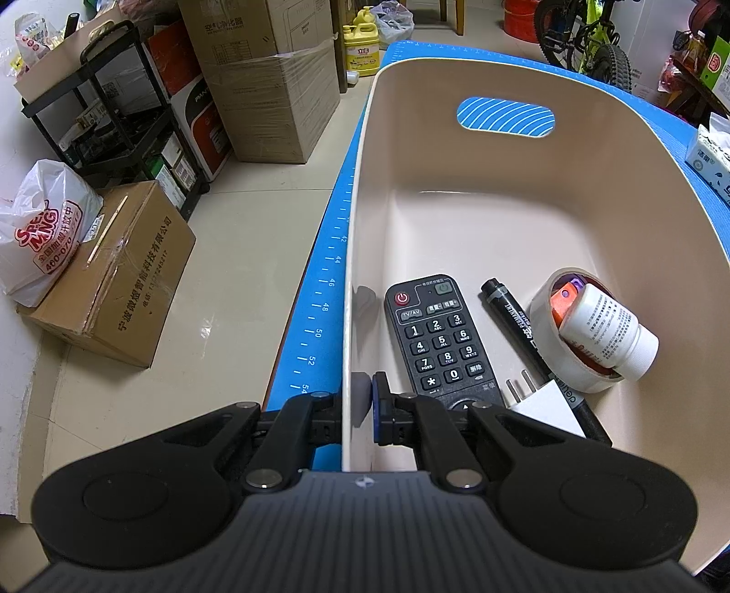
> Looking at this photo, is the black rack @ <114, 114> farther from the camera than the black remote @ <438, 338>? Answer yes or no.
Yes.
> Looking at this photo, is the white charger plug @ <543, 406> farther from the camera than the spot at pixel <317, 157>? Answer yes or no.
No.
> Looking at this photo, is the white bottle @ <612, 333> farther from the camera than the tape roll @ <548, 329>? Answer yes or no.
No.
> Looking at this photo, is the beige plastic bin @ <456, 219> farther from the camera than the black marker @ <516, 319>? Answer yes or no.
Yes.
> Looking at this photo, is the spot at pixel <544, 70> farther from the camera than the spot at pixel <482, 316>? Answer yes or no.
Yes.
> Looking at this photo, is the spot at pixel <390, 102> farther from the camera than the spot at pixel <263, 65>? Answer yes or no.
No.
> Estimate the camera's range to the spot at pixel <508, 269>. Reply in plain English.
24.2 centimeters, roughly.
